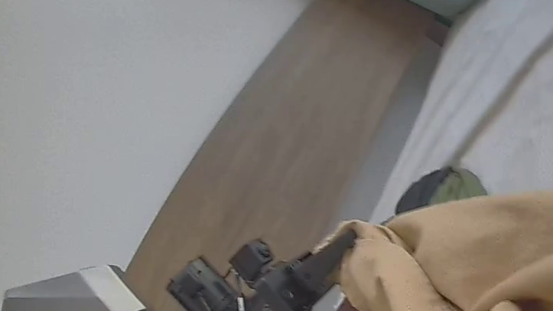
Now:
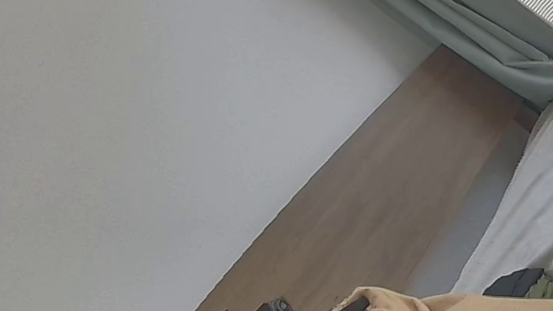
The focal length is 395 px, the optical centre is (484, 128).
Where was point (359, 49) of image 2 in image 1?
out of view
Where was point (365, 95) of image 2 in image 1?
[270, 26]
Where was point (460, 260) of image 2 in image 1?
[382, 180]
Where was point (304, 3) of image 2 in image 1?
out of view
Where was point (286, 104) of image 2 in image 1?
[184, 48]
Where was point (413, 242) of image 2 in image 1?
[332, 170]
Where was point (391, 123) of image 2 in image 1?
[296, 52]
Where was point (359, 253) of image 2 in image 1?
[279, 187]
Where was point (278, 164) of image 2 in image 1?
[184, 111]
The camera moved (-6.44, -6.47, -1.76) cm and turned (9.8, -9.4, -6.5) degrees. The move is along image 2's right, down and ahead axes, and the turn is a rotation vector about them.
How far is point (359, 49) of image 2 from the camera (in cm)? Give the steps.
Same point in image 1: out of view, so can't triangulate
Depth by eye: about 139.6 cm
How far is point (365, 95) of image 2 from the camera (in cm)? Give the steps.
Same point in image 1: (270, 26)
Lens distortion: too large to triangulate
Depth by eye: about 131.4 cm
